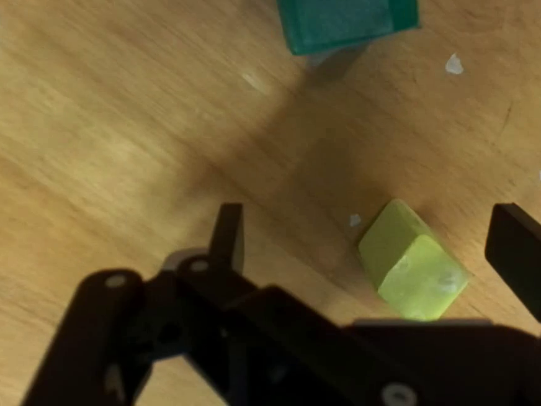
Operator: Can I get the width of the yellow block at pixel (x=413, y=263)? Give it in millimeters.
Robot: 28 millimeters.
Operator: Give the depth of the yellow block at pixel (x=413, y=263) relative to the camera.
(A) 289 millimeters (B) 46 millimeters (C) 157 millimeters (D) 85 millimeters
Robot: C
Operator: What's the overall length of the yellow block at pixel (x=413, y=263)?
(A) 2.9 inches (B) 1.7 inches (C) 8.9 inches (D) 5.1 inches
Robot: B
